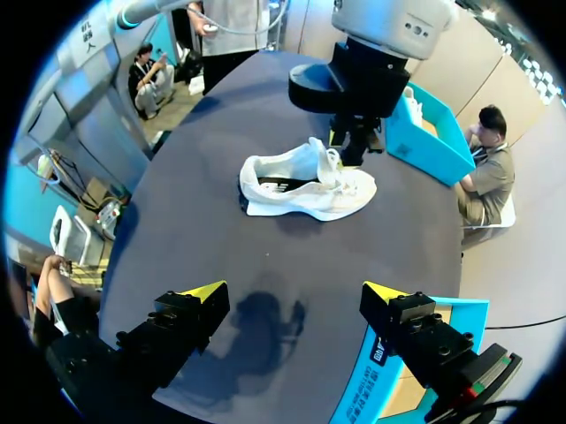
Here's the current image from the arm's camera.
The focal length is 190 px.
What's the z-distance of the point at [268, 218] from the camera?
38.2 cm
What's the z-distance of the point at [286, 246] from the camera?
36.7 cm
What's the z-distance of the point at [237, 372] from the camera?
26.3 cm
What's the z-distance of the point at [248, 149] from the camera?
43.5 cm
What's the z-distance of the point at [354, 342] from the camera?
31.2 cm
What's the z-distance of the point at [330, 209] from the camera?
35.9 cm
